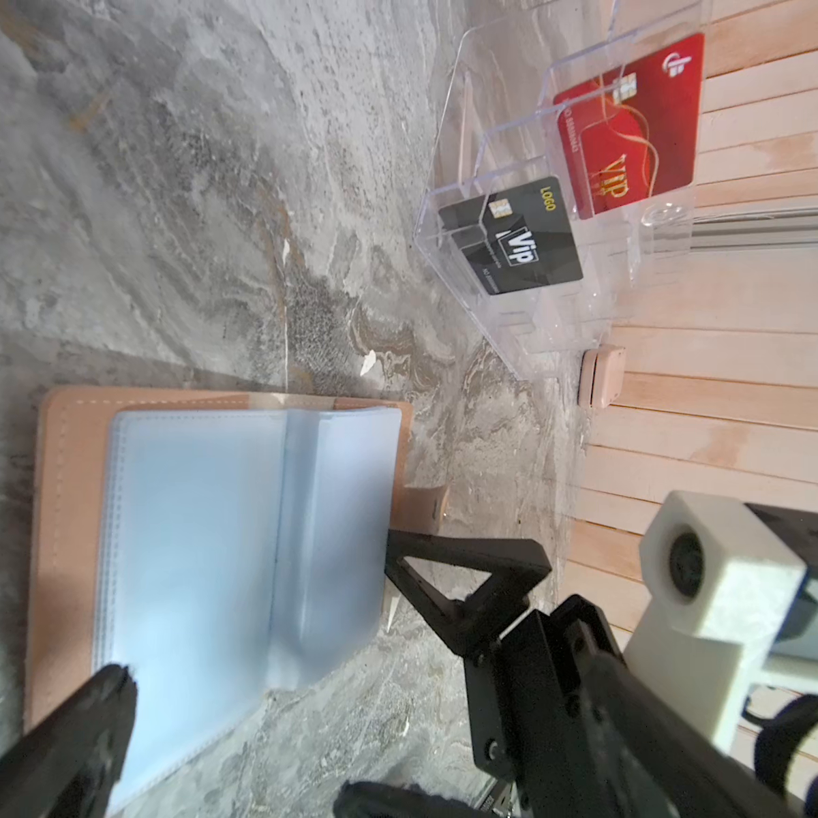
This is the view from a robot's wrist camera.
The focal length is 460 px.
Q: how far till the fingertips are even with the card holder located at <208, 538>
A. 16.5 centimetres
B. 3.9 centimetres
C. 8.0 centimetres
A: B. 3.9 centimetres
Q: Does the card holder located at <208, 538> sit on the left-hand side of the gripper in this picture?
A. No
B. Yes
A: B. Yes
